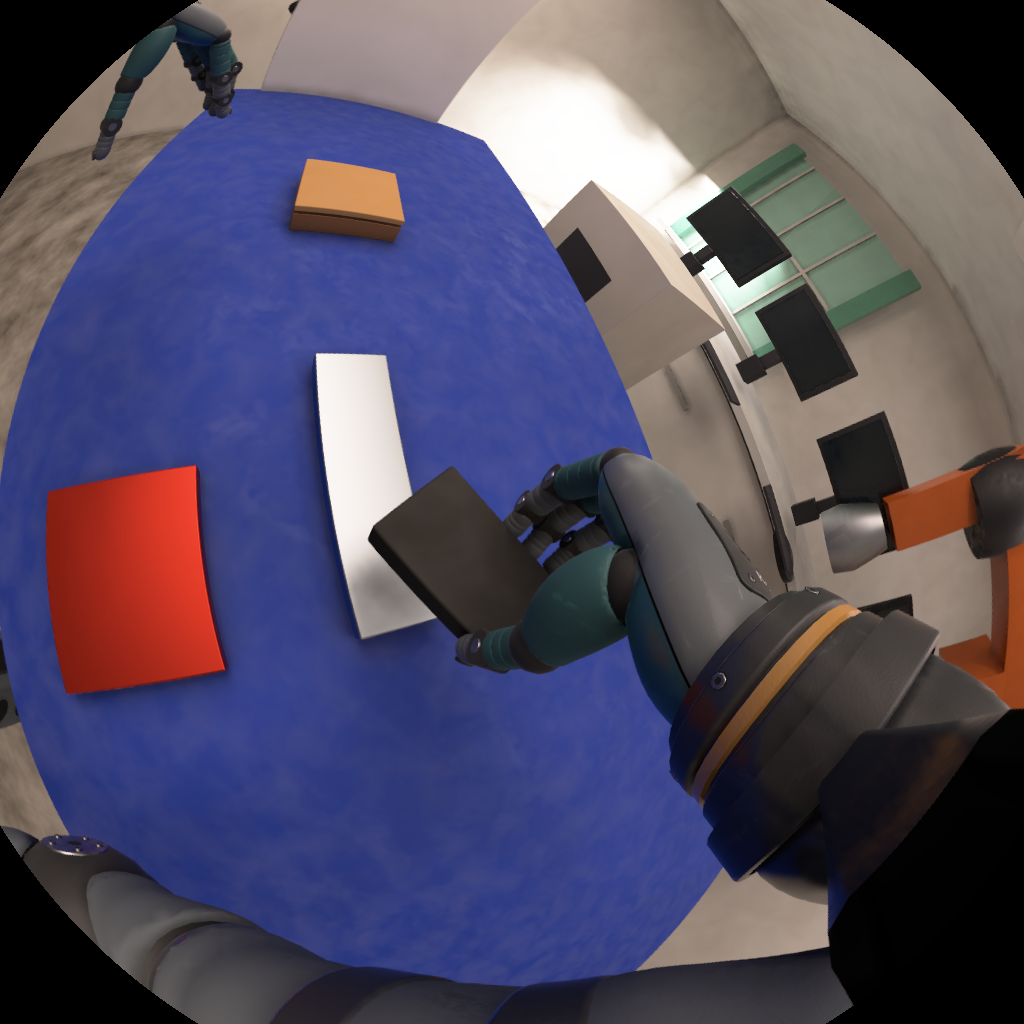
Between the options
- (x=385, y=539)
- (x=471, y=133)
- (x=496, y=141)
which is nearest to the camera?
(x=385, y=539)

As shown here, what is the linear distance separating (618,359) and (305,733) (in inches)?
49.79

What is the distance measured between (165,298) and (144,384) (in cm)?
11.7

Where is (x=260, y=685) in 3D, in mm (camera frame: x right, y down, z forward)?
(-193, 133, 208)

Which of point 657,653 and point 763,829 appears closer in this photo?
point 763,829

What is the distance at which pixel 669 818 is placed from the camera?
0.404 m

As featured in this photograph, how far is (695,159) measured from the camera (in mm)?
2300

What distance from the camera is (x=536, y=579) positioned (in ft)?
0.660

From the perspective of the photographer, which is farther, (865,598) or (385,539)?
(865,598)

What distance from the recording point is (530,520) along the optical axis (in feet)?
0.653

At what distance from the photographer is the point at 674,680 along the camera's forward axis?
0.068 meters

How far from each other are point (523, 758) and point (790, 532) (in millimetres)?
1822

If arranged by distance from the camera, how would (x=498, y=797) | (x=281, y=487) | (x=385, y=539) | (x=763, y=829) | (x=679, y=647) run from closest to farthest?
(x=763, y=829)
(x=679, y=647)
(x=385, y=539)
(x=281, y=487)
(x=498, y=797)

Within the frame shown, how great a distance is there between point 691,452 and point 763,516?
1.706 ft

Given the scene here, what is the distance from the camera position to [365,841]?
0.662 feet

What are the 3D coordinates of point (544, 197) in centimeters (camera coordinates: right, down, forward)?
(35.2, -340.6, 286.9)

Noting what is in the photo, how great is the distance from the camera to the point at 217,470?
23.0 centimetres

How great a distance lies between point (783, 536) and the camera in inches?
50.29

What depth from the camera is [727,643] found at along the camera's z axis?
0.201 feet

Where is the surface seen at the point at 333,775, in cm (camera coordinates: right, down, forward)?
(-14.5, 21.4, 21.4)

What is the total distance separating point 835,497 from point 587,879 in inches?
70.14

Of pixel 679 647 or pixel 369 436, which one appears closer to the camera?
pixel 679 647

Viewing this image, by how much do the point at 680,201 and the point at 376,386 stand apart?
4.802 m
